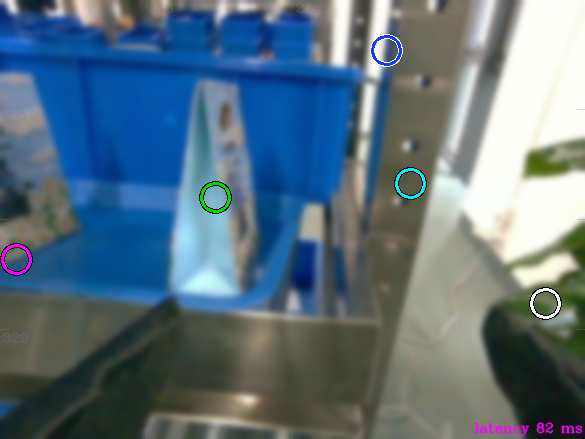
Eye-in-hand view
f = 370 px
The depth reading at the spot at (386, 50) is 30 centimeters.
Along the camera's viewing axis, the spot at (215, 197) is 26 centimeters out.
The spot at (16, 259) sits 32 centimeters from the camera.
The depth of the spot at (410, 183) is 31 centimeters.
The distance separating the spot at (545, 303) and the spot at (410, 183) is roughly 83 centimeters.
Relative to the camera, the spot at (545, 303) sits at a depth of 91 centimeters.
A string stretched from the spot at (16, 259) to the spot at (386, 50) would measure 37 centimeters.
